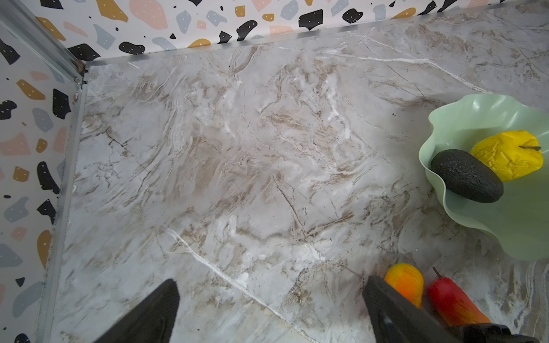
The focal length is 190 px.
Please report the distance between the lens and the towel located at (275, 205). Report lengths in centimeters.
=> I don't see the towel anywhere in the frame.
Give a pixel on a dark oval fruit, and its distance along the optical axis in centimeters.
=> (466, 175), 27.2 cm
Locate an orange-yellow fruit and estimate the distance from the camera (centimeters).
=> (405, 283), 24.0 cm
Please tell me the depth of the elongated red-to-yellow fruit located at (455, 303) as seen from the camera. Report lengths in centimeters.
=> Around 23.3 cm.
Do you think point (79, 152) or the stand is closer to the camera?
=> I don't see any stand in this image.
